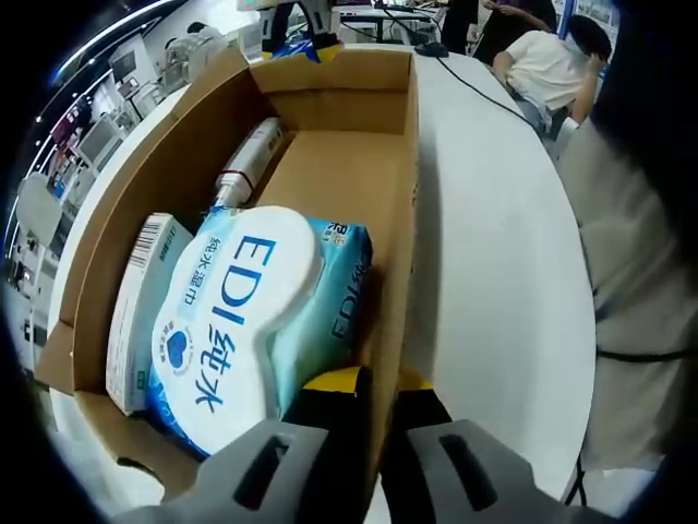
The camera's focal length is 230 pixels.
[INFO] direct distance point x=290, y=320–point x=348, y=238 (inches): 1.7
[INFO] point x=437, y=334 distance from viewpoint (inches): 5.0
[INFO] front-most of point x=277, y=131, point x=290, y=320: point x=290, y=320
[INFO] closest to lens, point x=180, y=372 or point x=236, y=122: point x=180, y=372
[INFO] nearer item, point x=454, y=170 vs point x=348, y=238: point x=348, y=238
